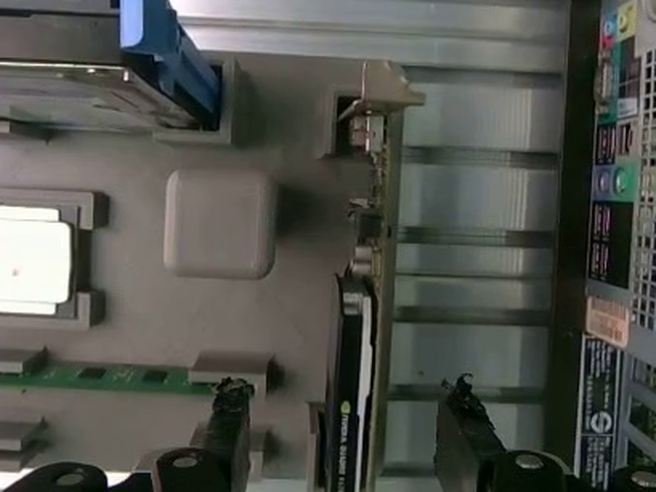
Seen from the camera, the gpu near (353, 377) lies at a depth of 0.236 metres.
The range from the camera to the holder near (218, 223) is 0.165 metres.
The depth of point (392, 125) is 0.233 metres.
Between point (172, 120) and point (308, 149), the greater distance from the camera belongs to point (308, 149).
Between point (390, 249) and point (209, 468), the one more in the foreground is point (209, 468).
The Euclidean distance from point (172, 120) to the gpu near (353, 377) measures 0.122 metres.
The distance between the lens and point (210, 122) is 0.263 metres.
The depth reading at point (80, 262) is 0.296 metres.
